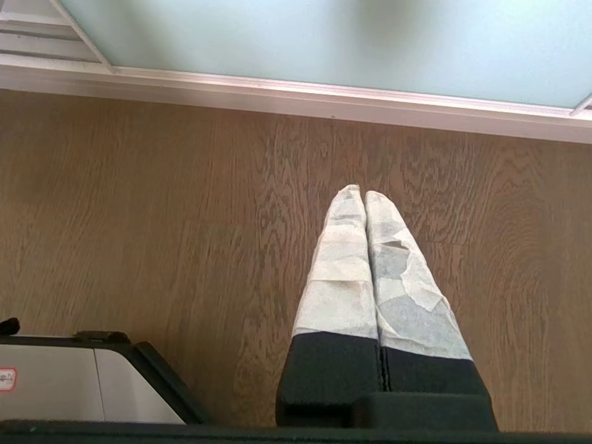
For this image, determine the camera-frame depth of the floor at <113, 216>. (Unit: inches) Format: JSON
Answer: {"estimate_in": 29.3}
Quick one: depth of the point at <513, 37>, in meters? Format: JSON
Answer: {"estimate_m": 0.515}
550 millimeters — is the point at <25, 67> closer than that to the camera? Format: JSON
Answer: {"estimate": false}
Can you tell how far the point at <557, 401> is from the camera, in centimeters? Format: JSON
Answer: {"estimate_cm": 63.9}
